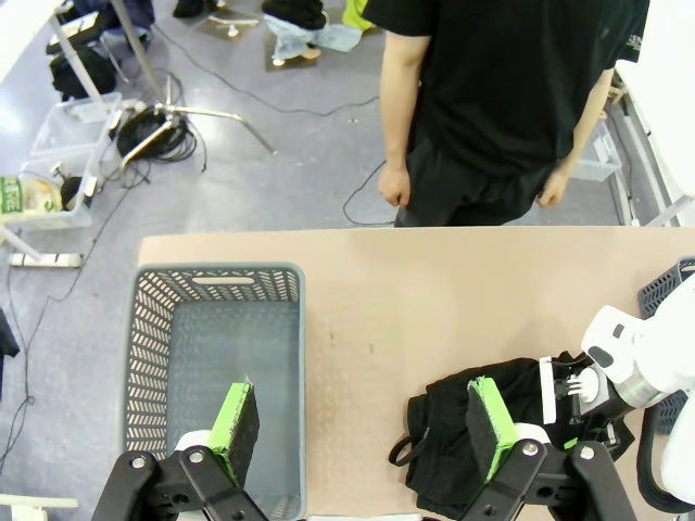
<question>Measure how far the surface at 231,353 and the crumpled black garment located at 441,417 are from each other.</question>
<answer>About 302 mm.</answer>
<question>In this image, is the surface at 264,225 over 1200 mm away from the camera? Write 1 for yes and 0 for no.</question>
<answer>1</answer>
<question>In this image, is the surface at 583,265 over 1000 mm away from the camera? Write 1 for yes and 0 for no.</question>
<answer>0</answer>
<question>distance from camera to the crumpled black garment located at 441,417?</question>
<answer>About 477 mm.</answer>
